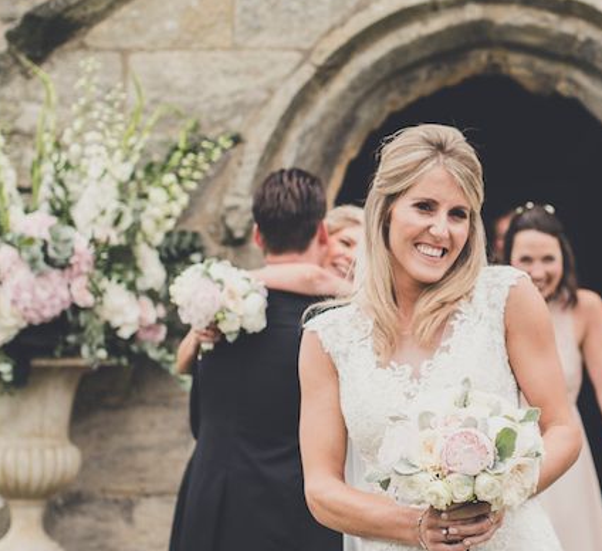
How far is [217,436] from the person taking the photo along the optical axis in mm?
3246

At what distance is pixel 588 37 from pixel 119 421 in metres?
2.53

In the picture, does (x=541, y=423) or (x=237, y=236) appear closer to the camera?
(x=541, y=423)

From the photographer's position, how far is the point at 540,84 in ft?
16.2

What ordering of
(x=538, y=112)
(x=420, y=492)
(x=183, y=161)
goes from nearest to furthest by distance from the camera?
1. (x=420, y=492)
2. (x=183, y=161)
3. (x=538, y=112)

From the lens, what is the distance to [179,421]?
15.3 feet

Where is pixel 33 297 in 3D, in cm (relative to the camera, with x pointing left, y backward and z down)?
(96, -397, 8)

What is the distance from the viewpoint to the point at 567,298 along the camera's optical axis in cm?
448

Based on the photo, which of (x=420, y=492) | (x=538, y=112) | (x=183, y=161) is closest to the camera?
(x=420, y=492)

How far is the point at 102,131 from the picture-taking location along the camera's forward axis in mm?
4644

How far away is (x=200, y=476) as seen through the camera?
10.7 feet

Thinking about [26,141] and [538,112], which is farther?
[538,112]

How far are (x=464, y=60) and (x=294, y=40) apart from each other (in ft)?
2.57

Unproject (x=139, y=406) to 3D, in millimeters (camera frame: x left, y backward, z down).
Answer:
(677, -4683, 550)

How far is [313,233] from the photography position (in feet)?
11.0

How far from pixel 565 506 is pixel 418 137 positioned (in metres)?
2.18

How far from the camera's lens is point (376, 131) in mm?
6952

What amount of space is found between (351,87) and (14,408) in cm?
191

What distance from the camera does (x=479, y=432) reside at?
206 centimetres

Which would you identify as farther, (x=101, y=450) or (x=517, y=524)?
(x=101, y=450)

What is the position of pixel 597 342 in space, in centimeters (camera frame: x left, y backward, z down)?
(-117, -446, 26)

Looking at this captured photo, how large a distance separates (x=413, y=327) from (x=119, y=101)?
2.52m

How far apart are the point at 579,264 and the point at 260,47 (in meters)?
3.50
